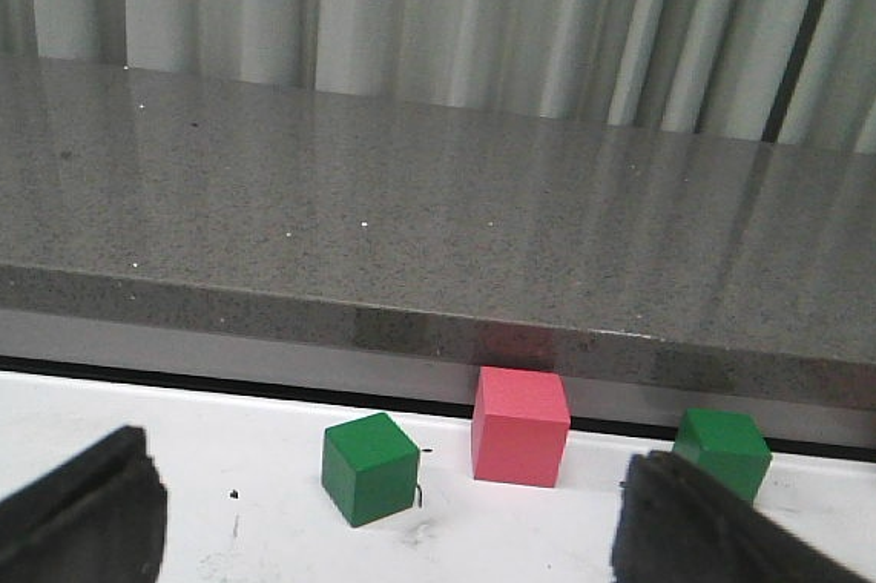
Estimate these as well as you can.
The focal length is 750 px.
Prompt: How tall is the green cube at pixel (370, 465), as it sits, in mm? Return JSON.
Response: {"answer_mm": 50}

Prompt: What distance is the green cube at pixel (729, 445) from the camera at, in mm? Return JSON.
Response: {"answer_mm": 528}

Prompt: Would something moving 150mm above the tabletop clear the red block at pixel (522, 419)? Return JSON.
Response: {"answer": true}

